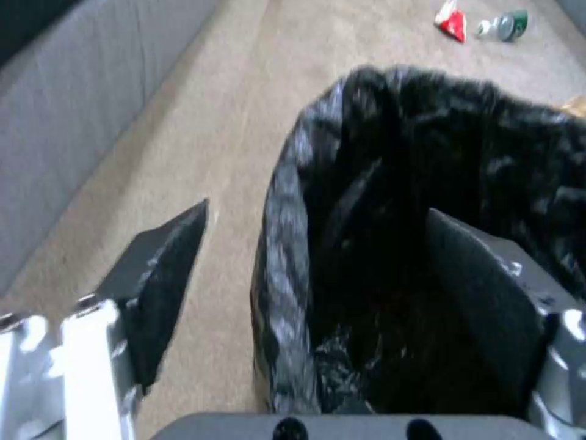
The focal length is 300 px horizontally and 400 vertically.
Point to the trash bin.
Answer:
(390, 244)

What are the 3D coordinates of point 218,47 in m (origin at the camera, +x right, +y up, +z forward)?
(-0.179, 0.315, 0.724)

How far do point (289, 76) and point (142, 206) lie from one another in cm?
40.2

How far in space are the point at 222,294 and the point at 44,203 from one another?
0.249 metres

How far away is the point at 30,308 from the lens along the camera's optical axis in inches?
14.67

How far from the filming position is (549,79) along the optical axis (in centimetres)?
88.6

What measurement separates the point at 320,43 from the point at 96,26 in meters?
0.542

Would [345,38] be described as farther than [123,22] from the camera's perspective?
Yes

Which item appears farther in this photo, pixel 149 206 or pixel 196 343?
pixel 149 206

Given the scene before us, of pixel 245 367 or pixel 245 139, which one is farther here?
pixel 245 139

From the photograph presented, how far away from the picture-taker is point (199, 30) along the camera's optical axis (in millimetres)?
743

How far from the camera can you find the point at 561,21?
1.141 meters

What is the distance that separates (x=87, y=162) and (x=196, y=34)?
0.399 metres

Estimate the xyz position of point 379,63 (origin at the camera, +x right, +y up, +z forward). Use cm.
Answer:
(23.2, 31.3, 79.2)

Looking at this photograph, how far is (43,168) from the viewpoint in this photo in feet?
1.238

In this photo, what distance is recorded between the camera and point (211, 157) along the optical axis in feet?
1.782

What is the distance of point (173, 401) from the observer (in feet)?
1.135

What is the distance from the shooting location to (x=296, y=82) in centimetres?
69.3
